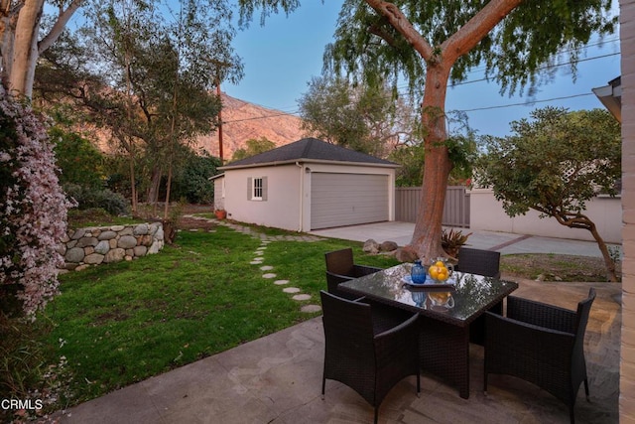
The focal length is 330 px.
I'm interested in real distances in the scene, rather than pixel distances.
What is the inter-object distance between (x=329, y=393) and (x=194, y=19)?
901 centimetres

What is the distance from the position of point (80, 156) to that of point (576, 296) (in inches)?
365

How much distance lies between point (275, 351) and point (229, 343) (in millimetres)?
471

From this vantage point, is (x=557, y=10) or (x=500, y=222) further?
(x=500, y=222)

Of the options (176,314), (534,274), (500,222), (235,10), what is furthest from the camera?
(500,222)

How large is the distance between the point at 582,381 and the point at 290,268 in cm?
433

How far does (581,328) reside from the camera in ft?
6.77

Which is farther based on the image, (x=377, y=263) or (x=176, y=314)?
(x=377, y=263)

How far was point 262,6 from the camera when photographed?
734cm

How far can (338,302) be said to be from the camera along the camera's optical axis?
2.09m

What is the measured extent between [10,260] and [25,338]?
0.62 meters

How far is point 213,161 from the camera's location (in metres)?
20.3

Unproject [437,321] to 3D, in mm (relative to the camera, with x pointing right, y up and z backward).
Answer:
(898, -820, -2484)

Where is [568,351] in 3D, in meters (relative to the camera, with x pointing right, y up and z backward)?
(1.55, -0.86, -2.04)

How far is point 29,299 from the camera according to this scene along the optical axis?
7.59 ft

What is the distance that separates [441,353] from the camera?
2461 mm

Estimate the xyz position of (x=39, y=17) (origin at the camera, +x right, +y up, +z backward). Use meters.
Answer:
(-3.31, 2.31, -3.93)

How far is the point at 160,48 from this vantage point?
8.31m

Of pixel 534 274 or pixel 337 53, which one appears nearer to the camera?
pixel 534 274

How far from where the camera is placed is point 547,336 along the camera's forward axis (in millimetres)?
2107

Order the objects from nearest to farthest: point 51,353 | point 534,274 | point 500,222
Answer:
point 51,353
point 534,274
point 500,222

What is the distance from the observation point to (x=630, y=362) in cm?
143

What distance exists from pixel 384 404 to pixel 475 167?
511 centimetres
